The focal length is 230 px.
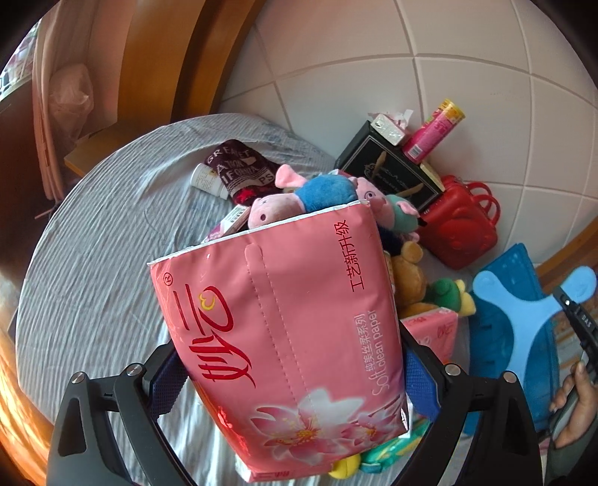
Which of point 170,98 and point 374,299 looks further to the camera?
point 170,98

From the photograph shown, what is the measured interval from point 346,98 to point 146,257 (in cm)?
65.2

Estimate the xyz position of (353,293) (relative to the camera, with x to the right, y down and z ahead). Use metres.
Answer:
(0.021, 0.014, 0.080)

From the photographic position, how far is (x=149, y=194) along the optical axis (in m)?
0.341

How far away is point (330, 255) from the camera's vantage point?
0.080 m

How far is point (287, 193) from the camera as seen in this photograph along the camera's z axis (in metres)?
0.365

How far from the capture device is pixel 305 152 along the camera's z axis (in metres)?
0.638

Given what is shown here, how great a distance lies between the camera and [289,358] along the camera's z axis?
0.079 m

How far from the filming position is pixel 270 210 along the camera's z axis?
0.934ft

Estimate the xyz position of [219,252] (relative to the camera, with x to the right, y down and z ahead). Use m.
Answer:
(-0.026, -0.001, 0.078)

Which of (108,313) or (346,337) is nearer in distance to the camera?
(346,337)

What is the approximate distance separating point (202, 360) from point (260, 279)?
4.1 centimetres

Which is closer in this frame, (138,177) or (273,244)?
(273,244)

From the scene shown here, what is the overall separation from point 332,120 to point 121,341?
0.745 meters

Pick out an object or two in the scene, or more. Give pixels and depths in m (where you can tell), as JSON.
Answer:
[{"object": "pink tissue pack", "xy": [284, 337], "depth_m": 0.079}, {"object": "brown bear plush", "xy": [409, 277], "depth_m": 0.363}, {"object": "grey sheet", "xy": [93, 262]}, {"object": "red bear case", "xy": [464, 224], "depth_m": 0.541}, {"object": "blue-clothed pig plush", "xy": [318, 193], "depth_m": 0.323}, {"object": "dark printed cloth", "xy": [239, 172], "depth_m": 0.382}]

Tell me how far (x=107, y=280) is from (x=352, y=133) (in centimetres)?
72.1

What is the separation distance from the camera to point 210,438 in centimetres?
20.8

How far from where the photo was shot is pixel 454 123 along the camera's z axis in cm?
39.6
